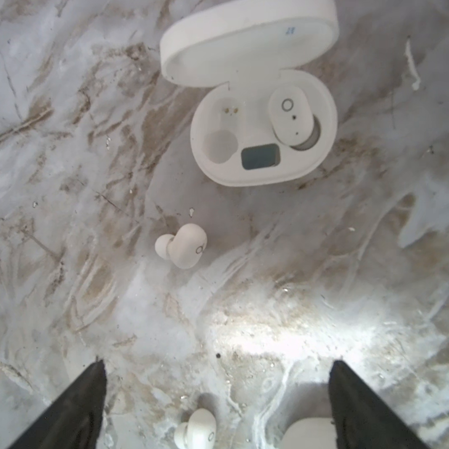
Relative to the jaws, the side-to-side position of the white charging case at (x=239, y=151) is 0.01 meters to the right.
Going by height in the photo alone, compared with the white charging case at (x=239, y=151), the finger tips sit lower.
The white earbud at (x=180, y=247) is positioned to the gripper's left.
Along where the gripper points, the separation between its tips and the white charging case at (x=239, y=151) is 0.05 meters.
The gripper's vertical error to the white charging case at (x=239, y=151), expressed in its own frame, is 0.06 meters up.
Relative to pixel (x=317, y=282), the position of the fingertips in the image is lower.
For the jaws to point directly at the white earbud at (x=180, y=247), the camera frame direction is up.
